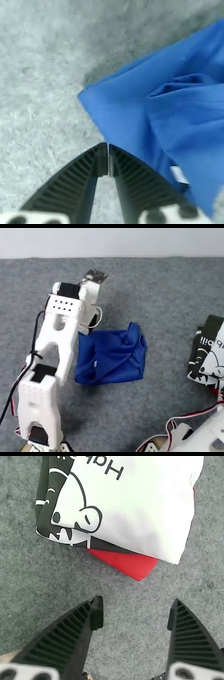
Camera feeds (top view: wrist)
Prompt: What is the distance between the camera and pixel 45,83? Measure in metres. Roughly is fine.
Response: About 0.15 m from the camera.

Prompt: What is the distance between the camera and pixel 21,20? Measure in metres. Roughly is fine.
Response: About 0.13 m from the camera.

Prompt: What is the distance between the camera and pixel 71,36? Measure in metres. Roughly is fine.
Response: About 0.13 m from the camera.

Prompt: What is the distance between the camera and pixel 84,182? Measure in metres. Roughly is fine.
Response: About 0.10 m from the camera.

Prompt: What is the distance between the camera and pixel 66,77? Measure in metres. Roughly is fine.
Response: About 0.15 m from the camera.

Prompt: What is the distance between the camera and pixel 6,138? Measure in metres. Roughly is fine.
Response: About 0.18 m from the camera.

